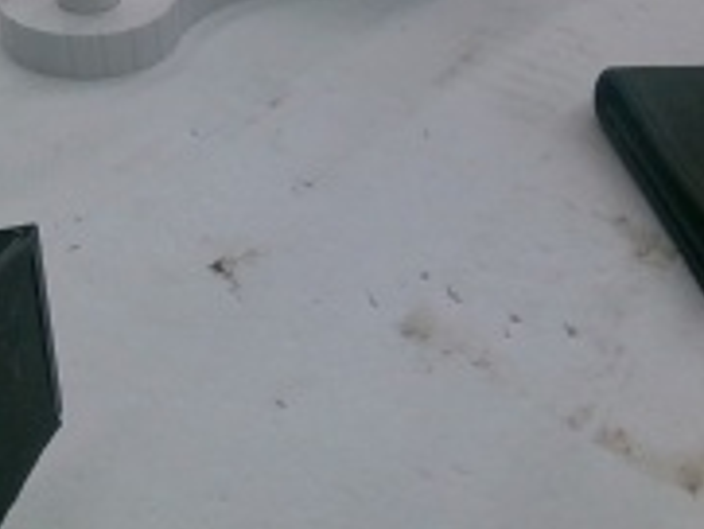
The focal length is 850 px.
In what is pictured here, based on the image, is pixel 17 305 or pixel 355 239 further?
pixel 355 239

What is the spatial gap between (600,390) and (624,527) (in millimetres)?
35

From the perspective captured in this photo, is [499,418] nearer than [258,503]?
No

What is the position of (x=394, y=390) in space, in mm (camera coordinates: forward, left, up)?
(191, -10, -28)

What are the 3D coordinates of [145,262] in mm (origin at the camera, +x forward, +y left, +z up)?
(212, 52, 1)

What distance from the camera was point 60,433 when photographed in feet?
0.571

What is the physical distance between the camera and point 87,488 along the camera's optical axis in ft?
0.545

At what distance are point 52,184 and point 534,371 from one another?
137 millimetres

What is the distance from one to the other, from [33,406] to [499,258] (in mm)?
154

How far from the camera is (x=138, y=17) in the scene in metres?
0.273

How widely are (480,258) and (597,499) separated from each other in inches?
2.87

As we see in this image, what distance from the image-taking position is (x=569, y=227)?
9.37 inches

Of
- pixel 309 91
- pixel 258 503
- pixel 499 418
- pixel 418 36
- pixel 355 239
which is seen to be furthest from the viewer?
pixel 418 36

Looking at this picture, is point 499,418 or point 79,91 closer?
point 499,418

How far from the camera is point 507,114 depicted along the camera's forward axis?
0.276m

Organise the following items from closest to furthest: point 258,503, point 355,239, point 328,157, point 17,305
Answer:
point 17,305
point 258,503
point 355,239
point 328,157

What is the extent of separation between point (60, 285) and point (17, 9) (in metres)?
0.117

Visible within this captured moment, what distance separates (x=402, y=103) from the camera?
276 mm

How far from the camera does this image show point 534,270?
0.224m

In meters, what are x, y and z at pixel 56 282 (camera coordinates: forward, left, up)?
(0.205, 0.072, -0.004)

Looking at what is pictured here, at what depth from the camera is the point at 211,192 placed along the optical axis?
0.234 metres

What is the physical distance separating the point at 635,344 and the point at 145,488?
0.121 meters

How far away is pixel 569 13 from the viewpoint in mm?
335
